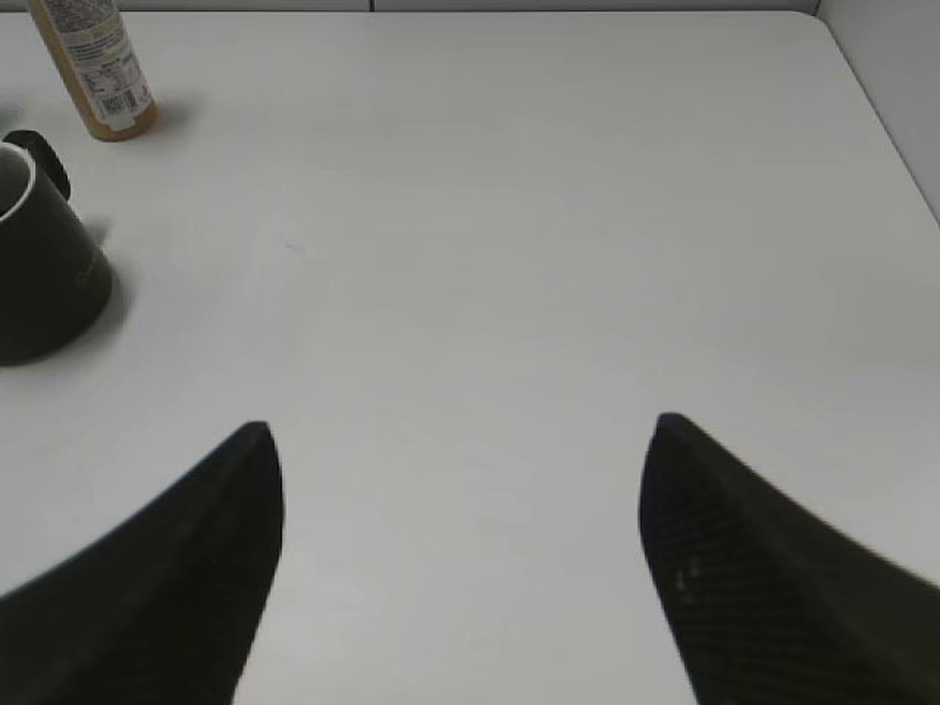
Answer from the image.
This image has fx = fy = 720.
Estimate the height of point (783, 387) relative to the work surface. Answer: 0 mm.
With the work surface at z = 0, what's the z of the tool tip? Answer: 211 mm.
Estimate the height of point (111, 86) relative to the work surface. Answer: 40 mm.
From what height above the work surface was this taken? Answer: 321 mm.
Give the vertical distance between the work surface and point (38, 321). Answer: 30 mm.
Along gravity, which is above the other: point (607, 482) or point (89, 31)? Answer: Point (89, 31).
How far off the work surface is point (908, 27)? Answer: 58 mm.
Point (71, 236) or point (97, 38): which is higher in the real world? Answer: Point (97, 38).
